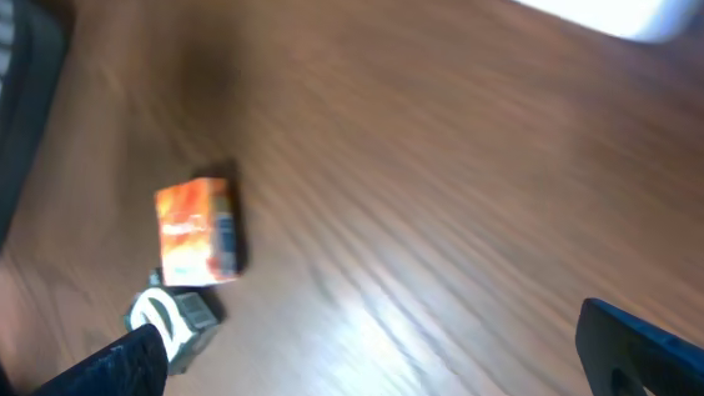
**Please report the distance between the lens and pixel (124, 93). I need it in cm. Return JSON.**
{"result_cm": 36.5}

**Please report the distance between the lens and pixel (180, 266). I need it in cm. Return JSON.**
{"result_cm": 28.1}

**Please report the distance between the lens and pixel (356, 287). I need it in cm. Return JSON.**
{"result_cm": 25.0}

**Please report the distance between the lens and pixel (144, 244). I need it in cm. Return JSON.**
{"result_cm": 35.0}

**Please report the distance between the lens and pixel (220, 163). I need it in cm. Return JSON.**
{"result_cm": 30.7}

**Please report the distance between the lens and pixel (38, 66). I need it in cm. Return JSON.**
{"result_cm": 39.9}

